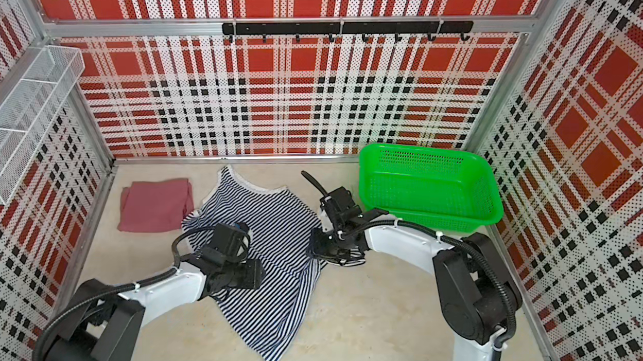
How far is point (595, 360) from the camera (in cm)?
78.6
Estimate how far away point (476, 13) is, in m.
0.909
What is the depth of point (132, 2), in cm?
88.3
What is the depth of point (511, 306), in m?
0.524
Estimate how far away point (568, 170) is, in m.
0.845
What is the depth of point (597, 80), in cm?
77.2
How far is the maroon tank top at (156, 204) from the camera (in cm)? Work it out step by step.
Real size ≈ 21.1 cm
Edge pixels: (120, 204), (193, 204)
Apparent size = 193 - 120 = 73 px
Focal length ≈ 380 px
Distance = focal length · real size / apparent size = 380 · 21.1 / 73 = 109.8 cm
